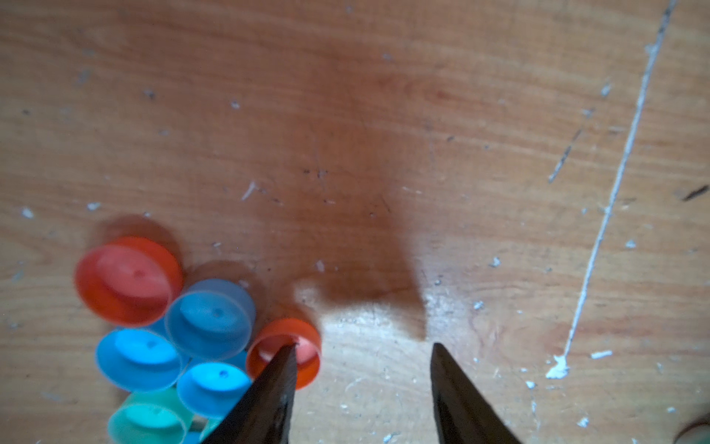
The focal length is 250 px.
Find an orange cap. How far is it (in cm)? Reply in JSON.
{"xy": [129, 273], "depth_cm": 7.9}
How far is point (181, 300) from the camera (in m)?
0.080
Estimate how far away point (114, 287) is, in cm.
8.0
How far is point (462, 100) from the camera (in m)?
0.075
